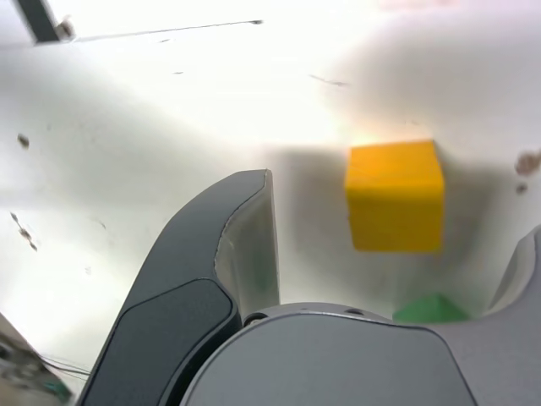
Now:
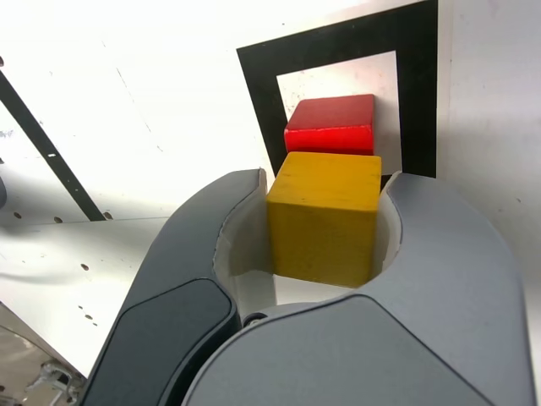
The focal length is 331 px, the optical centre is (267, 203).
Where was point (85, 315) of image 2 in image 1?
[21, 231]
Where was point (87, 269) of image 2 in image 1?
[27, 146]
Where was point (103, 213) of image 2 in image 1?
[58, 25]
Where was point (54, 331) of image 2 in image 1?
out of view
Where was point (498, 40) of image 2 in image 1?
out of view
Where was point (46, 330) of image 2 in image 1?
out of view
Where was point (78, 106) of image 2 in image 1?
out of view
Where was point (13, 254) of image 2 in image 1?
out of view
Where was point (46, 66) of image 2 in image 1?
out of view
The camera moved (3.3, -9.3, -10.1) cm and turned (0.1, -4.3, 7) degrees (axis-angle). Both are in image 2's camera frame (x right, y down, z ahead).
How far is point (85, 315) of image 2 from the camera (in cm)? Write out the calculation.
Match in image 1: (21, 231)
Lens distortion: small
Corrected for the turn = (21, 231) rotated by (-0.1, 4.3, -7) degrees = (62, 257)
Parallax in y = 257 − 315 = -58 px
Pixels from centre = 257 − 203 = 54 px
Depth = (focal length × move down − pixels from centre × move ahead) ÷ parallax = (331 × (-9.3) − 54 × (-10.1)) ÷ (-58) = (-3078.3 − (-545.4)) ÷ (-58) = -2532.9 ÷ (-58) = 43.7 cm
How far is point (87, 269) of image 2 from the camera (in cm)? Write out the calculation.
Match in image 1: (27, 146)
Lens distortion: small
Corrected for the turn = (27, 146) rotated by (-0.1, 4.3, -7) degrees = (58, 176)
Parallax in y = 176 − 269 = -93 px
Pixels from centre = 176 − 203 = -27 px
Depth = (focal length × move down − pixels from centre × move ahead) ÷ parallax = (331 × (-9.3) − (-27) × (-10.1)) ÷ (-93) = (-3078.3 − 272.7) ÷ (-93) = -3351 ÷ (-93) = 36.0 cm
